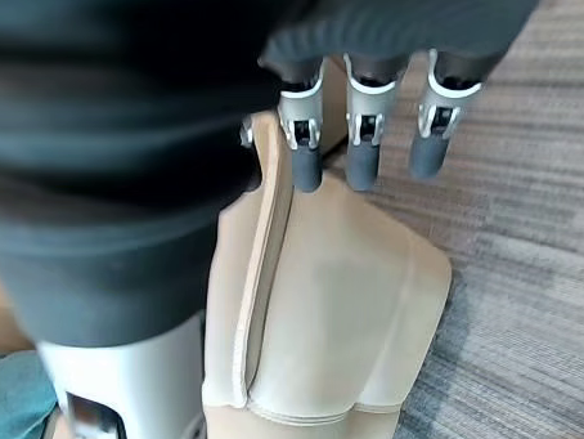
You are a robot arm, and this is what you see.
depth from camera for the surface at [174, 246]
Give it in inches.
2.6

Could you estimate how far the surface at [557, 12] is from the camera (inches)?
26.5

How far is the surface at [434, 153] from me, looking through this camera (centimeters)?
17.2

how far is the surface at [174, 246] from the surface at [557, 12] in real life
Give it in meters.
0.809

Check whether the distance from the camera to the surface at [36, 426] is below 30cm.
no

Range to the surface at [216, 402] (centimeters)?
37.0

